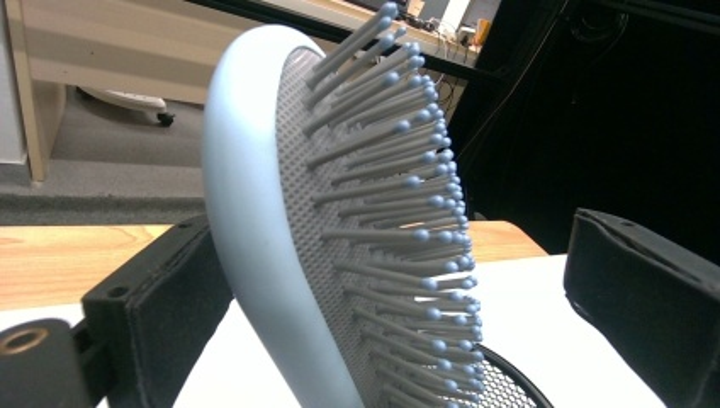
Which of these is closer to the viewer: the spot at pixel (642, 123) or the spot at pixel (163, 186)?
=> The spot at pixel (642, 123).
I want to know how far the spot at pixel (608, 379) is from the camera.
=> 32.4 cm.
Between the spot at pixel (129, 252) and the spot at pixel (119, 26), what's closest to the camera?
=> The spot at pixel (129, 252).
